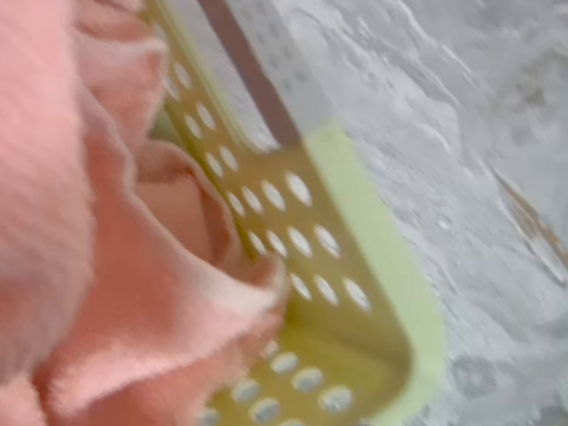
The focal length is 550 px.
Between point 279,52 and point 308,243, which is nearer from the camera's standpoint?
point 279,52

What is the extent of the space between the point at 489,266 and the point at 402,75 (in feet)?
0.265

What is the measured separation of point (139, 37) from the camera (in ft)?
0.544

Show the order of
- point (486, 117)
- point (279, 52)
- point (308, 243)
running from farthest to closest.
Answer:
point (486, 117) → point (308, 243) → point (279, 52)

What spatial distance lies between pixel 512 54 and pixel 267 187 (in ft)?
0.493

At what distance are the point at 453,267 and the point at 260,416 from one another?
0.385 feet

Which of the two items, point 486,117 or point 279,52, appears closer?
point 279,52

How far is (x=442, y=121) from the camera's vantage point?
256 millimetres

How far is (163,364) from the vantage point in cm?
15.1

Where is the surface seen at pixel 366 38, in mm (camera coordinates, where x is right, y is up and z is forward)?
(32, 69, 244)

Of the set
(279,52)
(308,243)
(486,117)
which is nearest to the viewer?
(279,52)

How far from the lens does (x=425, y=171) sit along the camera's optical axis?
252mm

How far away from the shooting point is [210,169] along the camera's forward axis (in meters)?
0.194

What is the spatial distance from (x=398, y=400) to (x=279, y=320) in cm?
5.2

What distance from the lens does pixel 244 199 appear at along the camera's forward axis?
0.185 m

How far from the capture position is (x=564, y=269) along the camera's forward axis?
0.897 feet

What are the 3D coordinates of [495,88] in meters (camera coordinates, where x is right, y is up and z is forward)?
(0.085, 0.051, 0.265)

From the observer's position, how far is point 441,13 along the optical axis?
258 mm

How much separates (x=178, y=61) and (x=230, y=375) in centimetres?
9.5

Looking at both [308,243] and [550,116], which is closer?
[308,243]

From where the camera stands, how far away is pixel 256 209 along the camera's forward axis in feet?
0.600

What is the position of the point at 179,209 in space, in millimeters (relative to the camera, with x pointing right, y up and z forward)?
(-38, 1, 197)
